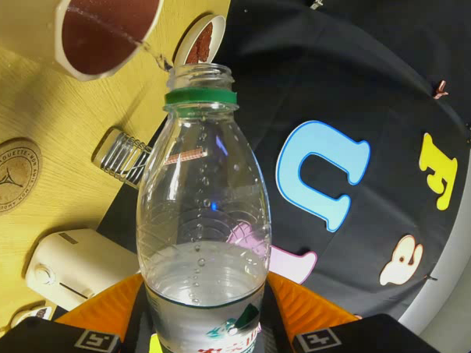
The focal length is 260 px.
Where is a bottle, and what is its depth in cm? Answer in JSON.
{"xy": [203, 219], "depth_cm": 9.5}
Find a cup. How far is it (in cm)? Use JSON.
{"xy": [58, 2], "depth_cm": 6.0}
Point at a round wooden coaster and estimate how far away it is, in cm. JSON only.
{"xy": [5, 176], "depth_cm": 20.3}
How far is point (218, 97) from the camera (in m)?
0.098
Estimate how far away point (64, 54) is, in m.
0.084
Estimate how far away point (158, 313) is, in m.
0.101
